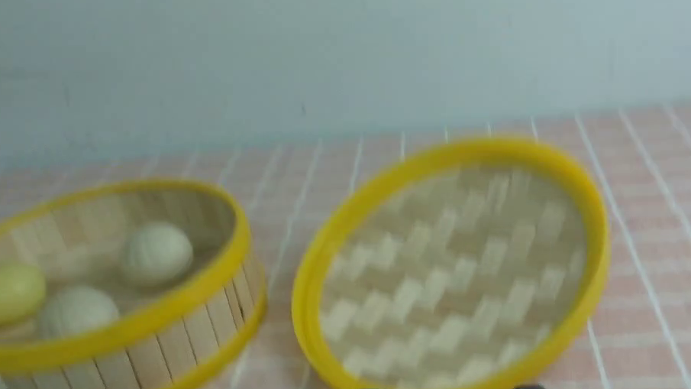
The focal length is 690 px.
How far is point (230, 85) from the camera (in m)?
0.779
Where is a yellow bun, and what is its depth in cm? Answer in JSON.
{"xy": [1, 298], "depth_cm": 48.8}
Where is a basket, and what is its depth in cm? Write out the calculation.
Location: (453, 271)
Opposite edges: (315, 368), (594, 185)
Size in the image = √((594 − 315)² + (368 − 185)²) = 334 px
Physical size ≈ 22.4 cm
Depth = focal length × physical size / size in the image = 690 × 22.4 / 334 = 46.3 cm
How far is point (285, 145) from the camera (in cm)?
81.5
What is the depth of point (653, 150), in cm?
69.8
